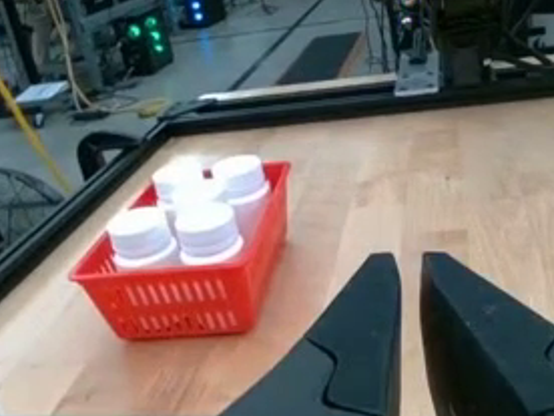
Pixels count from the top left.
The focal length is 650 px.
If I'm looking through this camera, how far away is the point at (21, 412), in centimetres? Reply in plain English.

Somewhere near 39.0 cm.

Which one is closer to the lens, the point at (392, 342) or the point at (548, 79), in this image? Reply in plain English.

It's the point at (392, 342).

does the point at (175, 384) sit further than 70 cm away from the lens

no

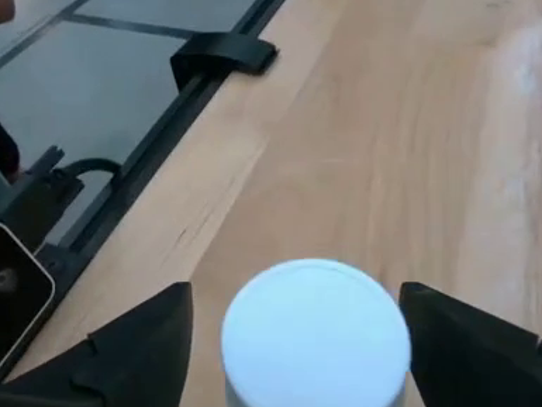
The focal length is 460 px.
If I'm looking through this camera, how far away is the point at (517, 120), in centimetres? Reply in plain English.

Somewhere near 22.4 cm.

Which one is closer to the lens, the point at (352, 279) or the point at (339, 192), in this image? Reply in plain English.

It's the point at (352, 279).

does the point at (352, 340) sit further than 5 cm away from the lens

yes

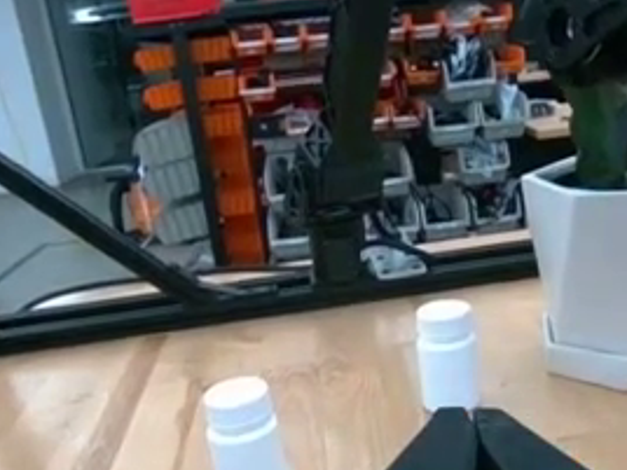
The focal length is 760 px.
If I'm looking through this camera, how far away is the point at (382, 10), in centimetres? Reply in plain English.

Somewhere near 58.3 cm.

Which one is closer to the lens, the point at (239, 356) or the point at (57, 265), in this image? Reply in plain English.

It's the point at (239, 356).

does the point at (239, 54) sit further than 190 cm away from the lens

yes

